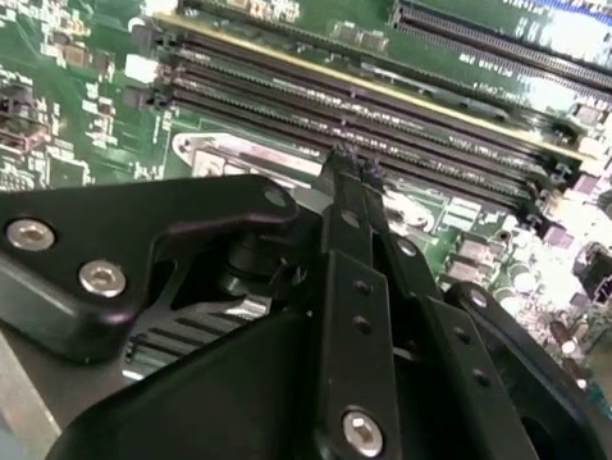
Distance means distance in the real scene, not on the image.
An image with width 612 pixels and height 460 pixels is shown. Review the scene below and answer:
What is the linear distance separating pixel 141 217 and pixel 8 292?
2.4 cm

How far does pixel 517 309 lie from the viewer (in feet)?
0.67

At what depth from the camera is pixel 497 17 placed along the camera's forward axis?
6.16 inches

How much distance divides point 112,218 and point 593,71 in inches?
5.73

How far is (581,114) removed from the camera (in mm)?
168

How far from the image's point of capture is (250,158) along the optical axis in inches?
7.43

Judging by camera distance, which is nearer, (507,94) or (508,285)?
(507,94)

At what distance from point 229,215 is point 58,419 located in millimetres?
47

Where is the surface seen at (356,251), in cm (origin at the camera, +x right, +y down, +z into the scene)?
(1.1, 0.4, 10.7)

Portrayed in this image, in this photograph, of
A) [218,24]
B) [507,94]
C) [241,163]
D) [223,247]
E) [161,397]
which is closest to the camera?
[161,397]

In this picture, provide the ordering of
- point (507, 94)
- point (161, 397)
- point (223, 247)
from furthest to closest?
point (507, 94) → point (223, 247) → point (161, 397)

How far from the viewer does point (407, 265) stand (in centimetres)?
11.6

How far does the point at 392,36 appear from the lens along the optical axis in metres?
0.16

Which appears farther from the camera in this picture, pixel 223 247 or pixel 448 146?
pixel 448 146

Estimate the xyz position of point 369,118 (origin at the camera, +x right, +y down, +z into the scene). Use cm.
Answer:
(2.2, -3.9, 17.6)

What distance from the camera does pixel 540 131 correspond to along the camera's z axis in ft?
0.54

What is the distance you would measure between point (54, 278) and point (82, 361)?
13 millimetres

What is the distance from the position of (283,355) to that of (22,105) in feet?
0.54

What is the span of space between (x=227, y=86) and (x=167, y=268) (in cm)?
9.8

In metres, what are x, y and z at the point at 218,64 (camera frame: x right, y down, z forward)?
(-0.030, -0.057, 0.173)

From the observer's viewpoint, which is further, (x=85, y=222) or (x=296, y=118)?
(x=296, y=118)

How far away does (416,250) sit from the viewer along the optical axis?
0.13 m

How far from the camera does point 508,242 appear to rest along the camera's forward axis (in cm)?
19.5
